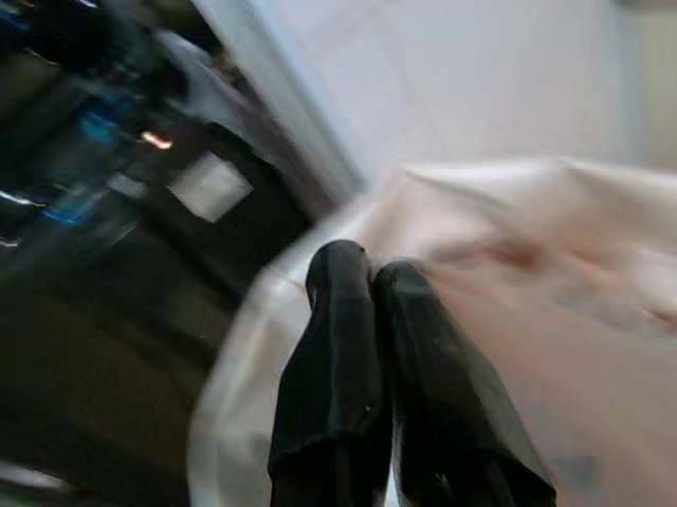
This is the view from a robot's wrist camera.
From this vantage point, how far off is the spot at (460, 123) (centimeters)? about 34.1 centimeters
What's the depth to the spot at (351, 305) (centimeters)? about 7.1 centimeters
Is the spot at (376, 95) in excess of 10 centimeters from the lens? yes
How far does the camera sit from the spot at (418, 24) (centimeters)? about 29.6 centimeters
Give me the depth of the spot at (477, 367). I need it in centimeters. about 6.3 centimeters
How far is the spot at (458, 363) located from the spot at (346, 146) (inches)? about 10.9 inches
